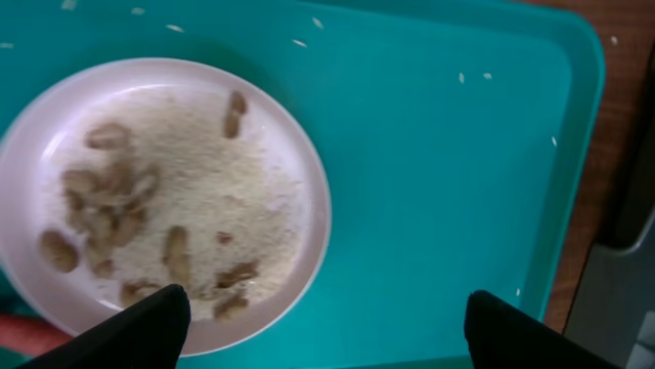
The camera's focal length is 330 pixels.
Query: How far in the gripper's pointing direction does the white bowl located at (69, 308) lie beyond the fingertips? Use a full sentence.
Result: Counting only the direction the gripper points, the white bowl located at (69, 308) is ahead of the jaw tips by 75 mm.
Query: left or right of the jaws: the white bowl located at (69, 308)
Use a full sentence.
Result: With the gripper as reference, the white bowl located at (69, 308) sits to the left.
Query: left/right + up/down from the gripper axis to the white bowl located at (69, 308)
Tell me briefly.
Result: Move 156 mm to the left and 82 mm down.
